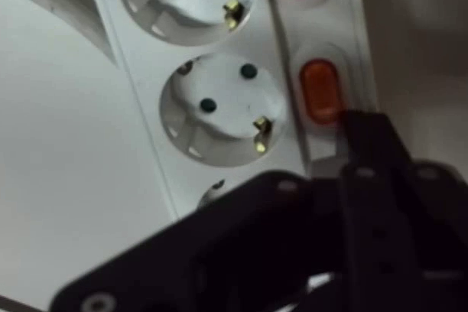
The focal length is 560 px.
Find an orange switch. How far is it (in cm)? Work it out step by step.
Pixel: (322, 92)
Endpoints: (302, 96), (340, 89)
Span in pixels = √((340 − 302)² + (96 − 89)²) = 39 px
Actual span ≈ 1.2 cm
Distance = focal length × actual span / span in pixels = 560 × 1.2 / 39 = 17.2 cm
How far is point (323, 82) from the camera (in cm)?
16.8
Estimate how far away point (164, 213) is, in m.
0.240
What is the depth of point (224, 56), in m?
0.173
